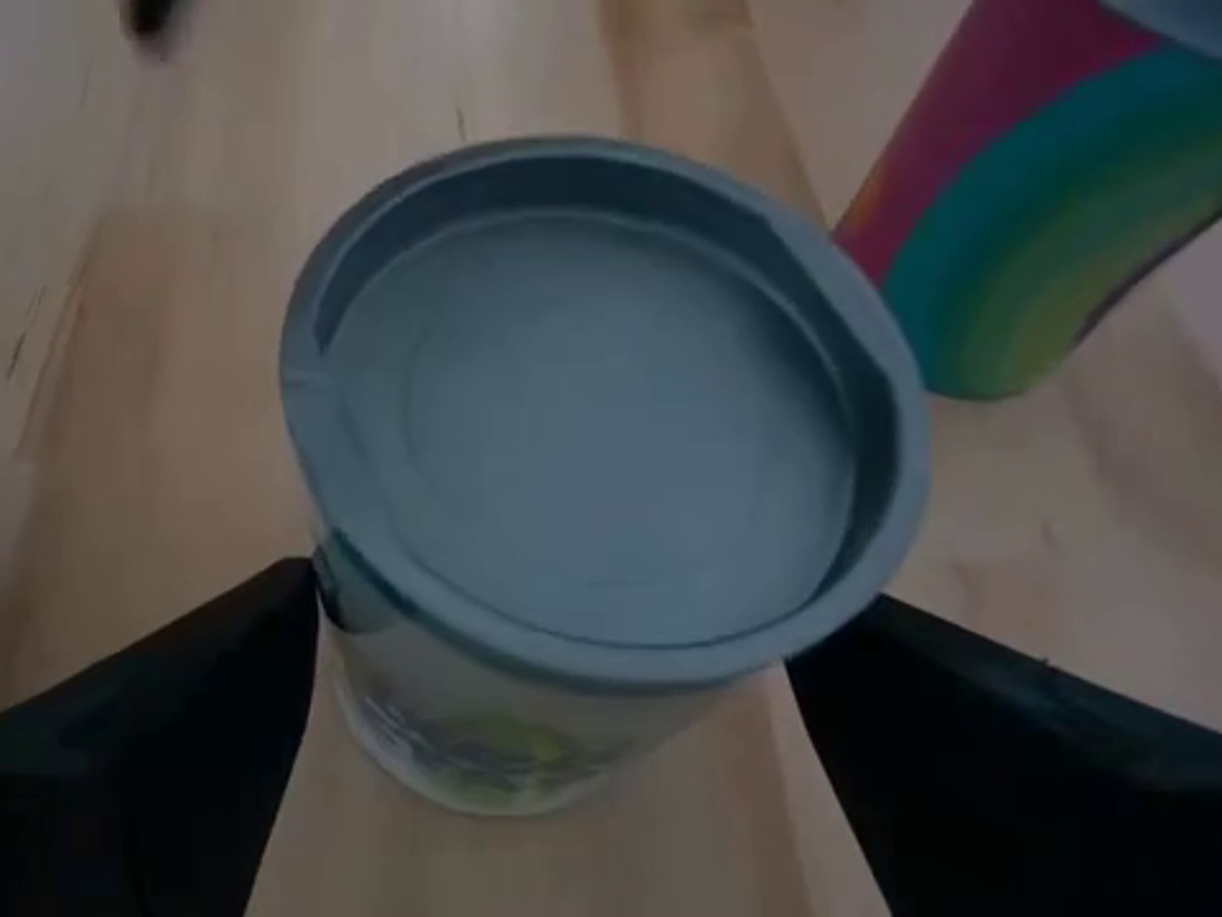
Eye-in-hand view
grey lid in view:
Yes
